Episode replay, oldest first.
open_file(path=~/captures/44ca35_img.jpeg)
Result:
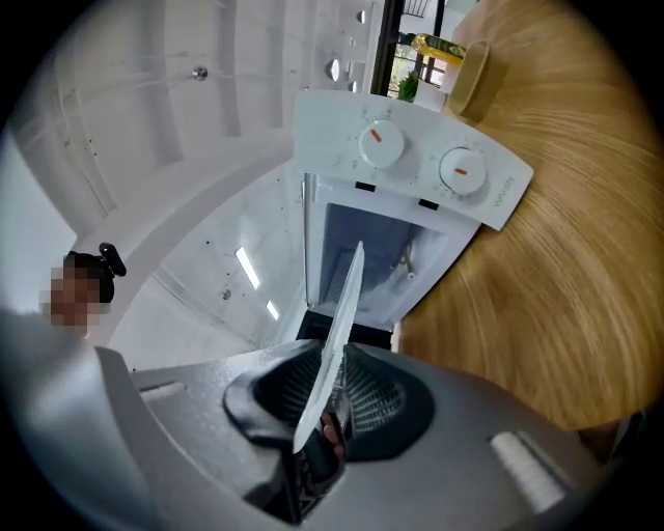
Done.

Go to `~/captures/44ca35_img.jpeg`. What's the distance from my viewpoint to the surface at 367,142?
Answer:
0.1 m.
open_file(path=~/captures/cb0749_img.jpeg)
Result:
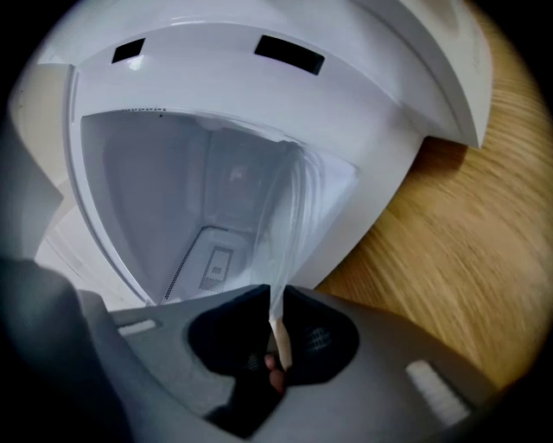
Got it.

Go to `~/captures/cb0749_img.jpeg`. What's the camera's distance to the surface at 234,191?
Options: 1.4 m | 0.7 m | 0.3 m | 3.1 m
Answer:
0.3 m
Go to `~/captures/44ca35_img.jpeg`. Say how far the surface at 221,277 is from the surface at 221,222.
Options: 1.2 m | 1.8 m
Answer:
1.2 m
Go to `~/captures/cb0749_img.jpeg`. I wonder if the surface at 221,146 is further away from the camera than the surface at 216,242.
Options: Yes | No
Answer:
No
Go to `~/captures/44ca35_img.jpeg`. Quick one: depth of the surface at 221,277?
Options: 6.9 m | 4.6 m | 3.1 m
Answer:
3.1 m
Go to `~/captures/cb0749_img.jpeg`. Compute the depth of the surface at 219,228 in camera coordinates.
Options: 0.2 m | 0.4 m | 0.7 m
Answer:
0.4 m
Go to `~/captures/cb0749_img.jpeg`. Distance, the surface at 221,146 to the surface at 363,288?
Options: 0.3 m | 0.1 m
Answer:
0.3 m
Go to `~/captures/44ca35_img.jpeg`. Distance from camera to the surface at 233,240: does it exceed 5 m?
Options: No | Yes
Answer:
No
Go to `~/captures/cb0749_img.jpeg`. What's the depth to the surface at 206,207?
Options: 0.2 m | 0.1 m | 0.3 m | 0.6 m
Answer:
0.3 m
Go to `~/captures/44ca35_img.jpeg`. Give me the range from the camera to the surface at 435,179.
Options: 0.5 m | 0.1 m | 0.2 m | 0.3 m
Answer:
0.1 m
